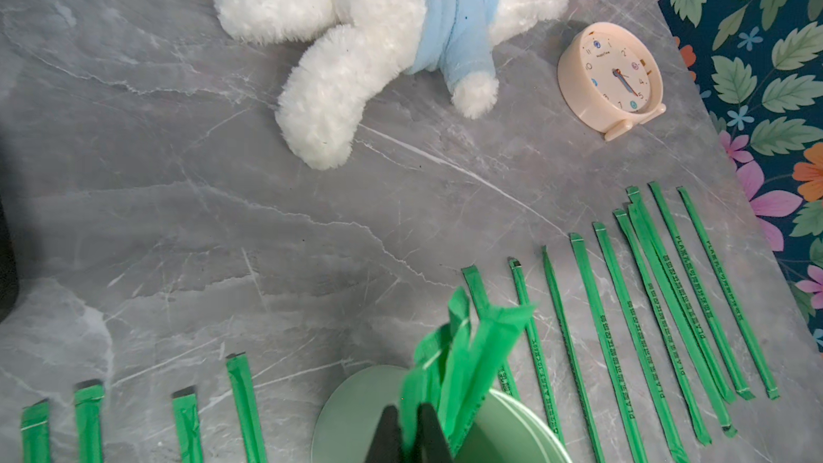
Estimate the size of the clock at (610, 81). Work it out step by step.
Actual size ≈ 12.3 cm
Opposite edges: (583, 30), (634, 125)
Size in the image = √((634 − 583)² + (125 − 30)²) = 108 px
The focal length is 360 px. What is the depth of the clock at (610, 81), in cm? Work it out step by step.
Distance from the camera = focal length × actual size / size in the image = 360 × 12.3 / 108 = 41.0 cm
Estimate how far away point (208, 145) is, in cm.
28.9
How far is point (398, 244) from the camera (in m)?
0.31
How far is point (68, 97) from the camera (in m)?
0.27
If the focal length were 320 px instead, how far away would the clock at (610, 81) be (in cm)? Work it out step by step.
Distance from the camera = focal length × actual size / size in the image = 320 × 12.3 / 108 = 36.4 cm
